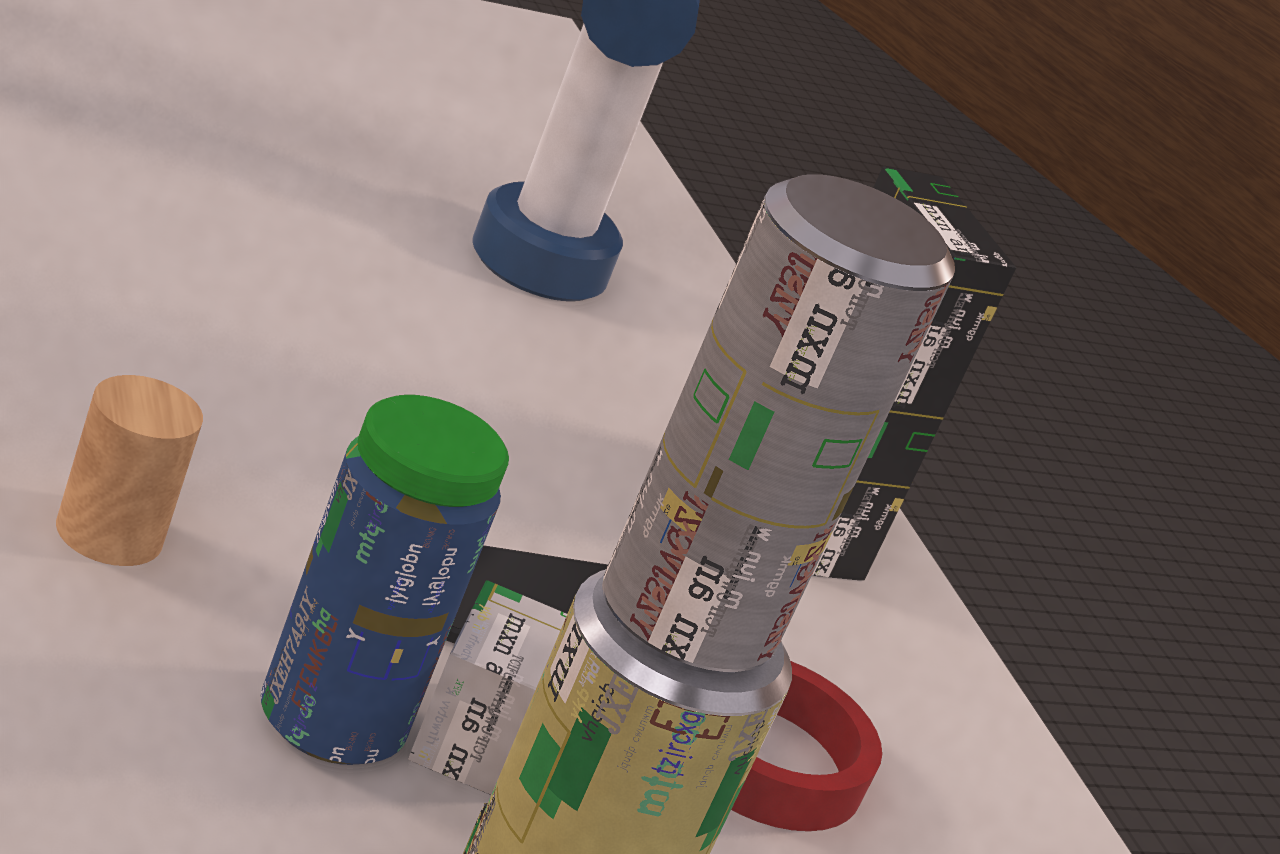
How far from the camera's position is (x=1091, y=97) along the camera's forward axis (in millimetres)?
3934

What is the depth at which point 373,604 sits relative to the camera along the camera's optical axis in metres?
1.005

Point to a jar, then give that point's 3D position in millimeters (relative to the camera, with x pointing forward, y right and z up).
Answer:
(384, 579), at (999, -100, -60)

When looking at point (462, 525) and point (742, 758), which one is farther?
point (462, 525)

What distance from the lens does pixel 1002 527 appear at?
2.969m

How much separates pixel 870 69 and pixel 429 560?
3.249 m

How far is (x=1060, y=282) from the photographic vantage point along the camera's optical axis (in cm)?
366.7

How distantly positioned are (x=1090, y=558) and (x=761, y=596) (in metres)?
2.344

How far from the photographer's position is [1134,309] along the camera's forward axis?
3680mm

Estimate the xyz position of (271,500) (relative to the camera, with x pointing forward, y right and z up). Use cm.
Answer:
(119.8, -17.3, -3.4)

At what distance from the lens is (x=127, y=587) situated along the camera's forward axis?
110.2 centimetres

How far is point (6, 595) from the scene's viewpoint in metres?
1.068

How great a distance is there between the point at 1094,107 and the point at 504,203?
102.31 inches

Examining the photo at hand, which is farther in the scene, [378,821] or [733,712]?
[378,821]

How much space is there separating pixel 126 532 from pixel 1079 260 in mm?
2814

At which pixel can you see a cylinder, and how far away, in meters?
(128, 470), 1.088 meters

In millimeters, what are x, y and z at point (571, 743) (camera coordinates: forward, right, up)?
(716, -19, -89)

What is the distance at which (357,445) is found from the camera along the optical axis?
1008 millimetres

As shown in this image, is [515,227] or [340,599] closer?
[340,599]
